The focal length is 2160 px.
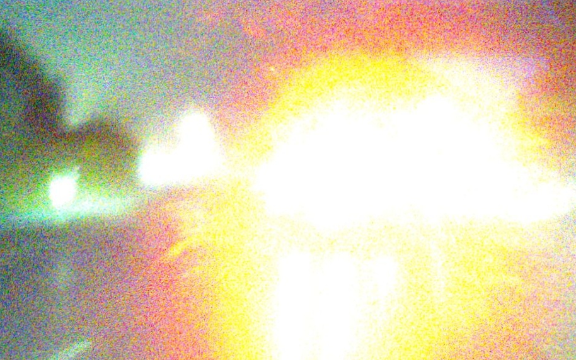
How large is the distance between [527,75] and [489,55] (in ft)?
27.1

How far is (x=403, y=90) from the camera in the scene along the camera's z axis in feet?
243

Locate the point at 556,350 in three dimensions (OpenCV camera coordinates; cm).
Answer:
(191, 120, 1535)

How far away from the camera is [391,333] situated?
32.6 metres

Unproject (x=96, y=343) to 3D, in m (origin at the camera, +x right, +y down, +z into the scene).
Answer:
(-1.44, 1.23, 16.32)

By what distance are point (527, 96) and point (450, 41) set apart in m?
8.60

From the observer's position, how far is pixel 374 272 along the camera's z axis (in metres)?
32.6

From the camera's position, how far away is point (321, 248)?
3256cm

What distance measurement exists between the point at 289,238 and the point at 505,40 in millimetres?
34307

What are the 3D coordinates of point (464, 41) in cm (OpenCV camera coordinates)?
(603, -469, 7371)

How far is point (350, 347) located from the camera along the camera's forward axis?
3244 centimetres

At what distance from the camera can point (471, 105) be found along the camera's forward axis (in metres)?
73.9

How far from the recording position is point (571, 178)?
5450 cm

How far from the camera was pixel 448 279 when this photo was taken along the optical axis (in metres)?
73.9

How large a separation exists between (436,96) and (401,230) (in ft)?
137

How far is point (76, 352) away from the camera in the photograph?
15.6 m
